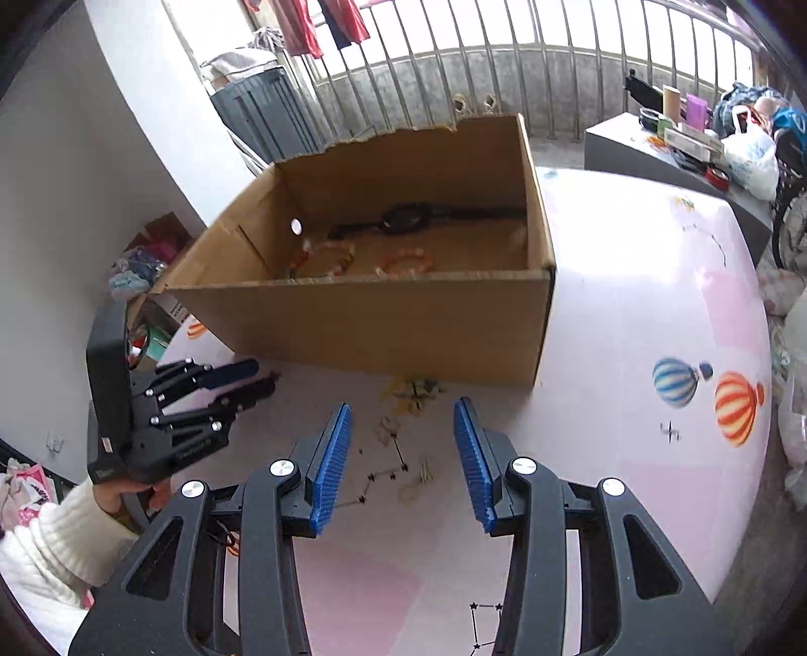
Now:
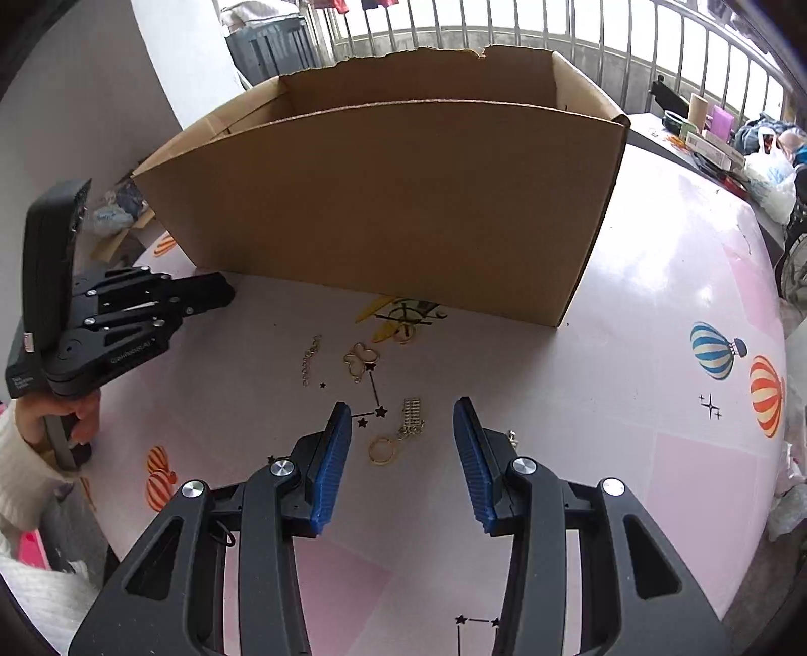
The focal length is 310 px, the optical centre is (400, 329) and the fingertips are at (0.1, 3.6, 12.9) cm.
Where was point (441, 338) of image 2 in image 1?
[443, 408]
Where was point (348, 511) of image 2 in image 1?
[384, 536]
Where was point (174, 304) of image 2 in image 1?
[226, 405]
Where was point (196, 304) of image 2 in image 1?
[244, 401]
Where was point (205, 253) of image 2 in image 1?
[238, 342]
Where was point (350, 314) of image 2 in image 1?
[374, 394]
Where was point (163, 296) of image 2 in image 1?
[214, 398]
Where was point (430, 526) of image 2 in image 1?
[449, 543]
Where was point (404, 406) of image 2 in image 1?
[421, 461]
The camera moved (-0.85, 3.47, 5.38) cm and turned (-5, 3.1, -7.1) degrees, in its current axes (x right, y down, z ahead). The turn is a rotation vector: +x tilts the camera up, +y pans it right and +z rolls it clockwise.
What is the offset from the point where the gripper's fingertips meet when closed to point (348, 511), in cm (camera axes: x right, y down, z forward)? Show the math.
In image 1: (384, 536)
Lens distortion: too large to triangulate
Depth by eye ≈ 11.9 cm
Right of the camera ≈ -2.3 cm
Down from the camera ≈ 8.1 cm
From the fingertips = (right, down, depth) - fingertips = (-2.3, 8.1, 11.9) - (0.1, 3.6, 12.9) = (-2.4, 4.5, -1.0) cm
Would the fingertips close on that exact spot? no
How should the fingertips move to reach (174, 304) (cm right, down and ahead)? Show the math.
In image 1: (226, 405)
Lens distortion: too large to triangulate
Depth by eye ≈ 15.2 cm
Right of the camera ≈ -13.8 cm
Down from the camera ≈ -1.5 cm
From the fingertips = (right, down, depth) - fingertips = (-13.8, -1.5, 15.2) - (0.1, 3.6, 12.9) = (-13.9, -5.1, 2.3) cm
Would the fingertips close on that exact spot? no
